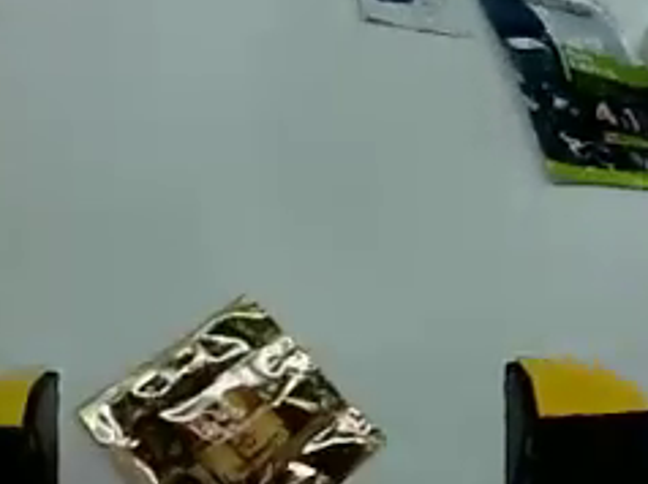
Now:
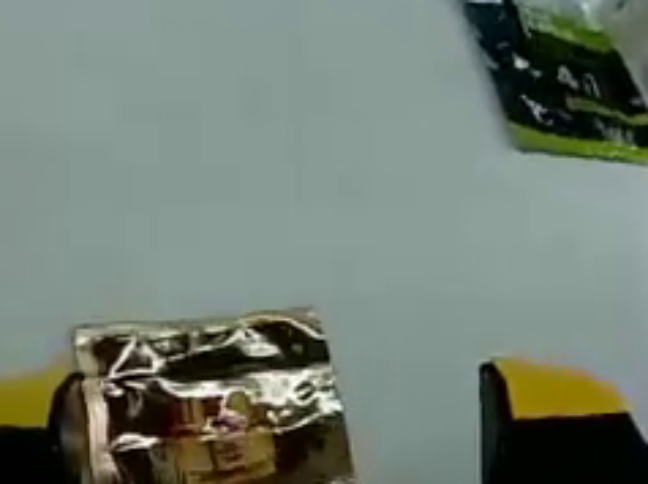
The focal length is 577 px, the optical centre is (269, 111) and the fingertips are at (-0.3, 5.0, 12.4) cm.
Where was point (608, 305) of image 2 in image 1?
[640, 327]
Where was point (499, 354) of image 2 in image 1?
[526, 357]
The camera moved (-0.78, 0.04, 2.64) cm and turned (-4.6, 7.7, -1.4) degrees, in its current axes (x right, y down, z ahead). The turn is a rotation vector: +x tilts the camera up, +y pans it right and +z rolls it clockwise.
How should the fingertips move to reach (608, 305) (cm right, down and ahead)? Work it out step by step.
Match in image 1: (640, 327)
Lens distortion: too large to triangulate
Depth: about 17.6 cm
Right of the camera: about 12.4 cm
Down from the camera: about 7.1 cm
Offset = (right, down, depth) - fingertips = (12.4, 7.1, 17.6) - (-0.3, 5.0, 12.4) = (12.7, 2.1, 5.2) cm
Between the fingers? no
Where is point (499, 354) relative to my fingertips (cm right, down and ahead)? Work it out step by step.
Match in image 1: (526, 357)
Lens distortion: too large to triangulate
Depth: about 15.2 cm
Right of the camera: about 6.9 cm
Down from the camera: about 7.3 cm
Offset = (right, down, depth) - fingertips = (6.9, 7.3, 15.2) - (-0.3, 5.0, 12.4) = (7.2, 2.3, 2.8) cm
Between the fingers? no
